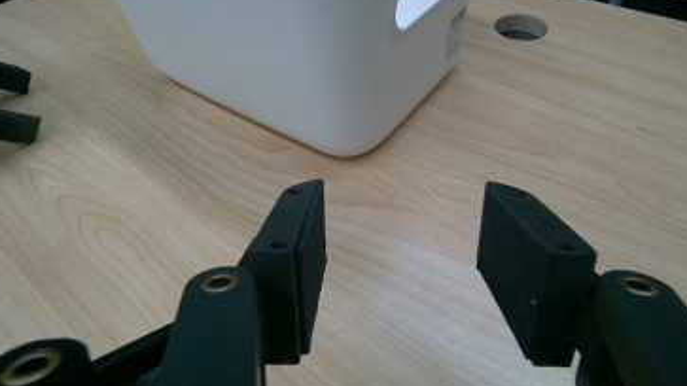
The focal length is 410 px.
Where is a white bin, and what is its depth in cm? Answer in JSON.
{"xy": [318, 52], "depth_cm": 22.1}
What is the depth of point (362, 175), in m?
0.286
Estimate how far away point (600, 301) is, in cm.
6.7
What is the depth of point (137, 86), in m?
0.371
